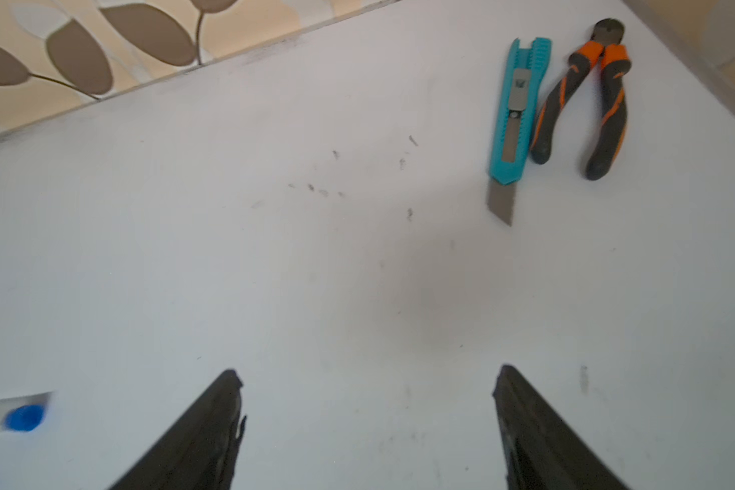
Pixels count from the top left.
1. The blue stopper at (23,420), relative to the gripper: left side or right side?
For the blue stopper at (23,420), it's left.
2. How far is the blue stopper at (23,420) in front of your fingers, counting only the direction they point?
9.7 centimetres more.
